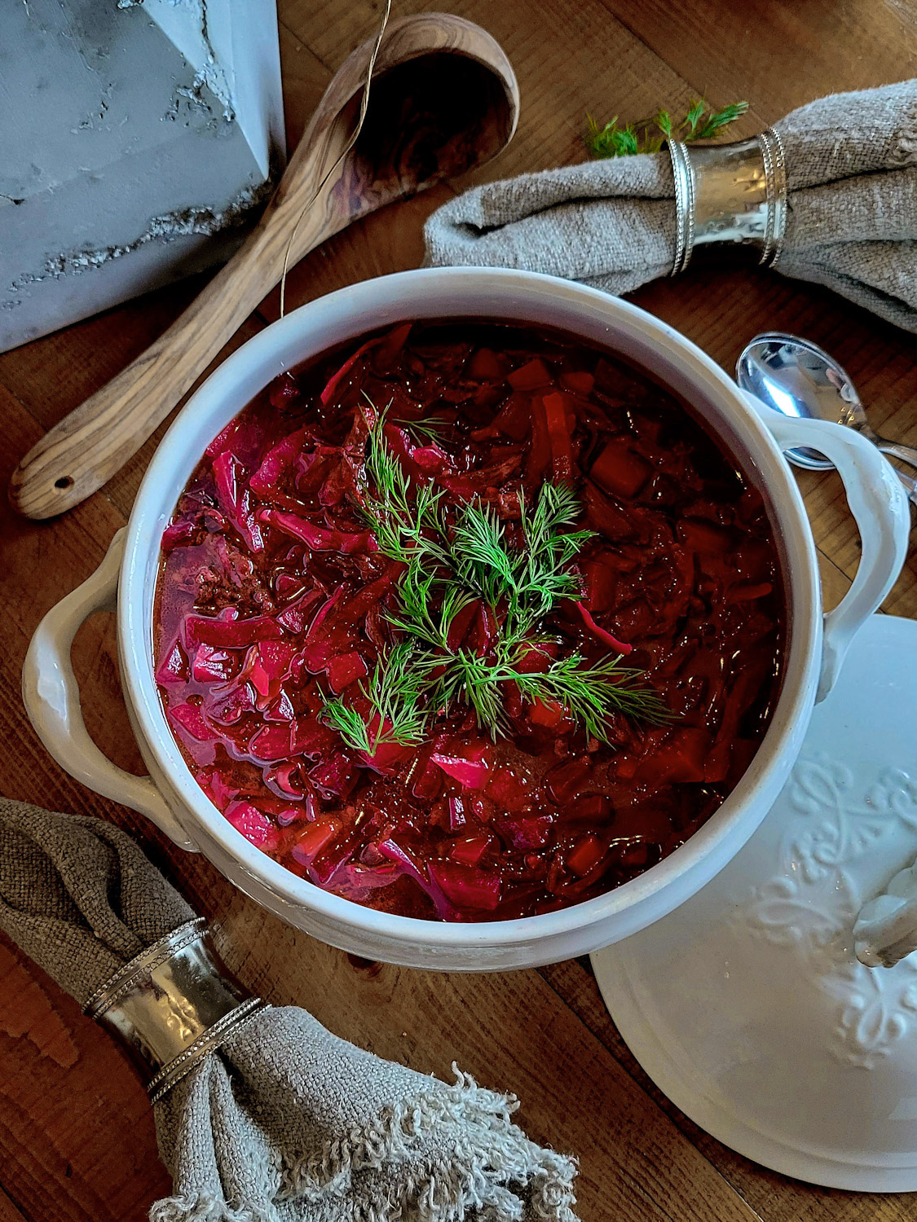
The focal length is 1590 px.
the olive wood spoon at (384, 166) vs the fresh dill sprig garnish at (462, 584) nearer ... The fresh dill sprig garnish
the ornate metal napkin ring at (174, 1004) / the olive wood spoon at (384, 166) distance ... 34.4 centimeters
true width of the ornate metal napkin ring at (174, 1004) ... 4.6 centimeters
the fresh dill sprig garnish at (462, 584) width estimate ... 10.3 centimeters
